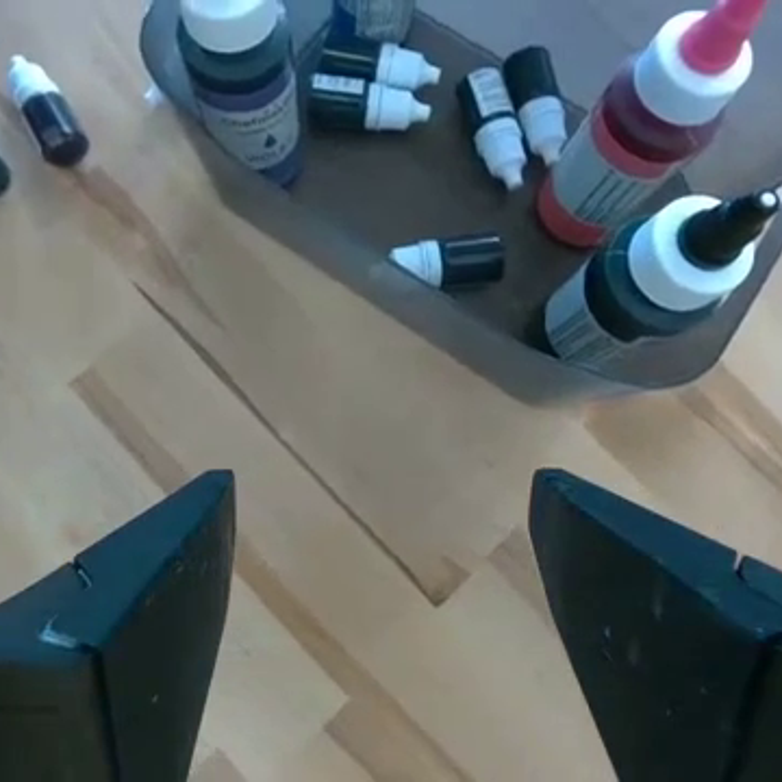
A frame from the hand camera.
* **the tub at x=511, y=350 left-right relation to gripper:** right
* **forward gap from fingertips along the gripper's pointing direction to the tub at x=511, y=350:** 11.7 centimeters
